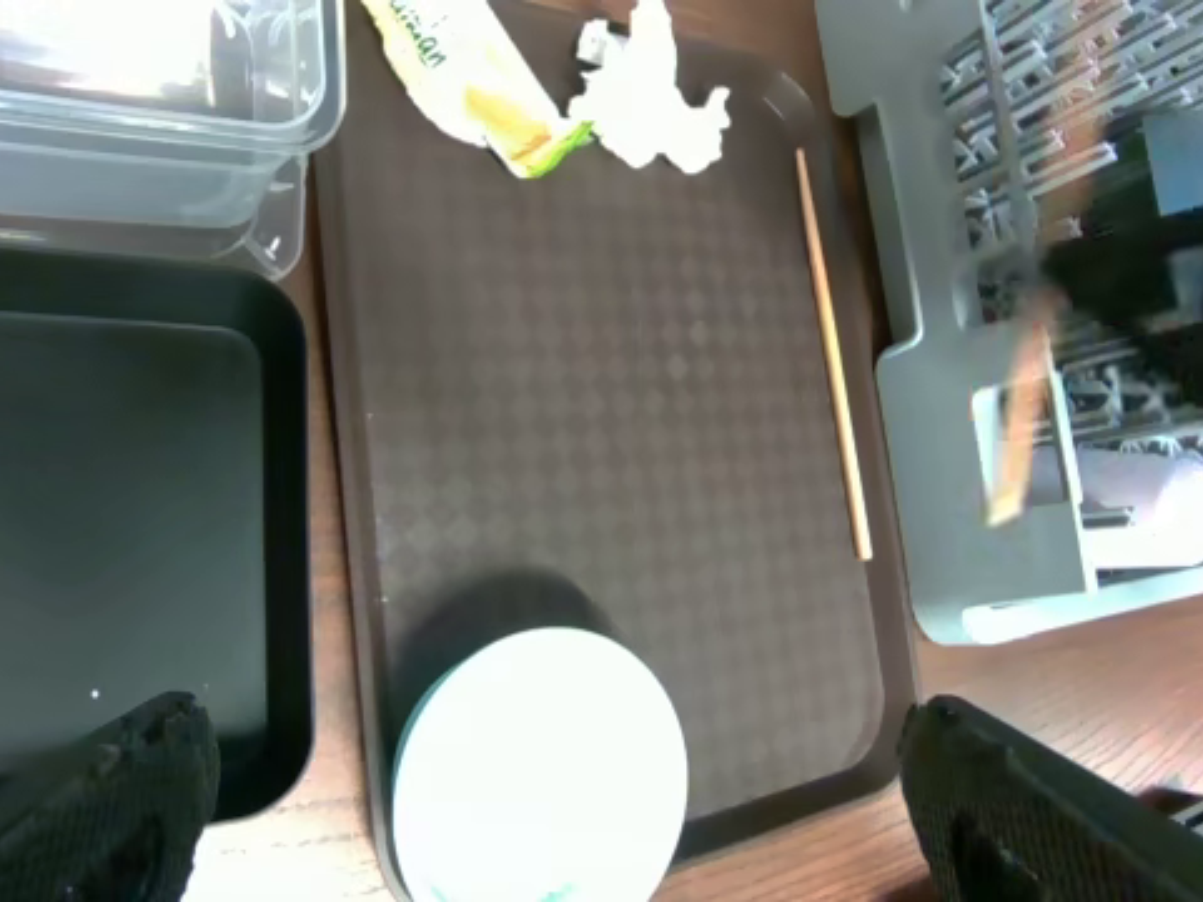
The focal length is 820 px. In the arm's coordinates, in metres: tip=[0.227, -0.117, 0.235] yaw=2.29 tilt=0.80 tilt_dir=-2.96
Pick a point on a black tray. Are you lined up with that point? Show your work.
Black tray: pixel (31, 409)
Spot straight below the gripper: (256, 654)
Offset right in the image ≈ -0.081 m
Offset up in the image ≈ 0.083 m
Image right, in the arm's axes = (cos(yaw), sin(yaw)) = (cos(2.29), sin(2.29)) = (-0.659, 0.752)
Image up, in the arm's axes = (-sin(yaw), cos(yaw)) = (-0.752, -0.659)
Move = offset right × image right + offset up × image up = -0.081 × (-0.659, 0.752) + 0.083 × (-0.752, -0.659) = (-0.009, -0.116) m
Target = tip + move = (0.227, -0.117) + (-0.009, -0.116) = (0.218, -0.233) m
Distance to move = √((-0.009)² + (-0.116)²) = 0.116 m
Lined up (within 0.02 m)? 0.116 ≥ 0.02, so no
